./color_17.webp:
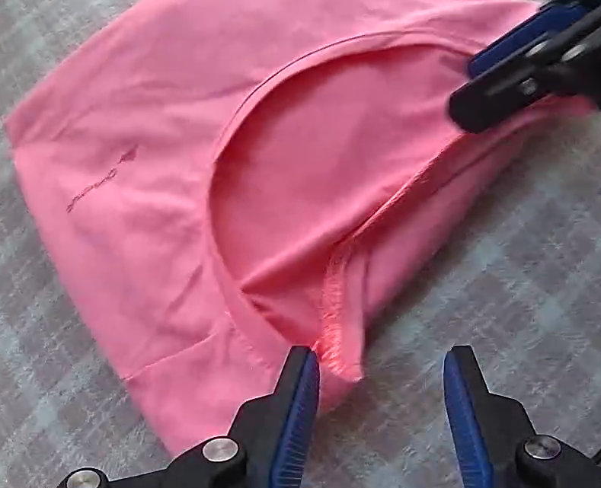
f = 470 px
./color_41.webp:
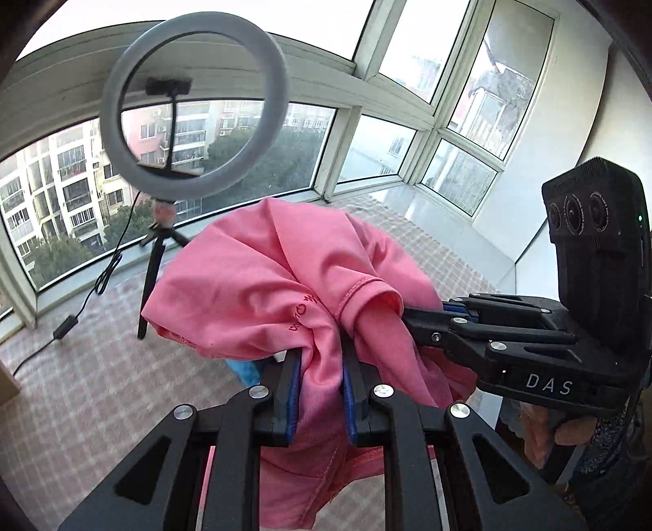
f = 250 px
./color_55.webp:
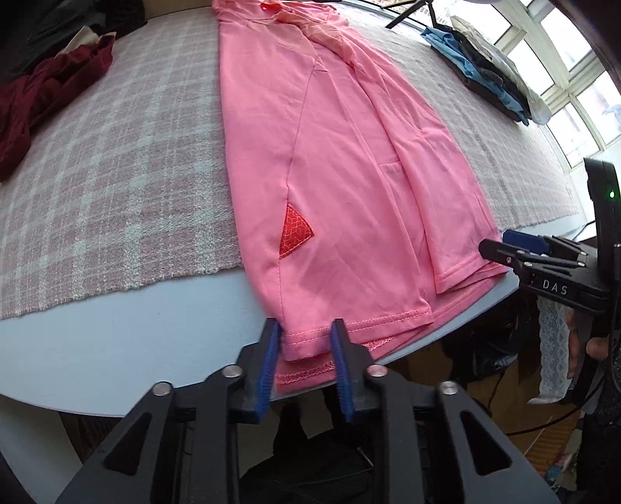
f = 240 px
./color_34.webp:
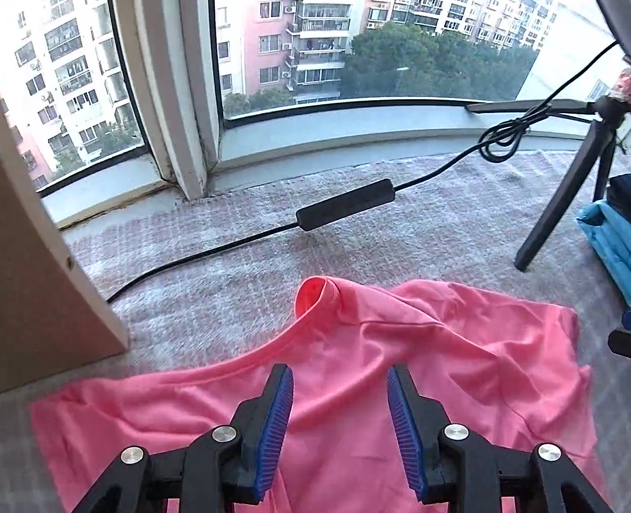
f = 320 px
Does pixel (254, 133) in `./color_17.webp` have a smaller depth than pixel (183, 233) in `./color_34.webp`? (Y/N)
Y
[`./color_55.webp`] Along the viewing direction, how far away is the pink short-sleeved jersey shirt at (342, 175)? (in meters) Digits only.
0.157
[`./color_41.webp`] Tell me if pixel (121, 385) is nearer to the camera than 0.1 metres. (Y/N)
N
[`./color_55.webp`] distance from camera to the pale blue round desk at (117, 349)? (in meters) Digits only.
0.103
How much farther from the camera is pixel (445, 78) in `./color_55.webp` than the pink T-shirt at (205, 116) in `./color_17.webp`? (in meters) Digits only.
0.098
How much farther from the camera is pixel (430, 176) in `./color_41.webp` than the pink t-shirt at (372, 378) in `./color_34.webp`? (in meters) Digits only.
1.097
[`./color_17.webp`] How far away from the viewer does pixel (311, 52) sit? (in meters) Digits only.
0.193
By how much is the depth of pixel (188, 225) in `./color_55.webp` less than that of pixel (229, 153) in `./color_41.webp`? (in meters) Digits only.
0.403
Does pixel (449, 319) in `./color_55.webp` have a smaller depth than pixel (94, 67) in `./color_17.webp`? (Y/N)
Y
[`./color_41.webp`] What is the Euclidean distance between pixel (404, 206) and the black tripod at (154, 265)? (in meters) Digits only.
0.963
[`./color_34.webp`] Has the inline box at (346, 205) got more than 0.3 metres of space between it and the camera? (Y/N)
N
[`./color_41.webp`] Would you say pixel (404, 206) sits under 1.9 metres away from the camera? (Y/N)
Y
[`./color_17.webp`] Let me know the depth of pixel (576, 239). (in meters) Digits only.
0.182
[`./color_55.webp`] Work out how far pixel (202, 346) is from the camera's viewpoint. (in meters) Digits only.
0.118
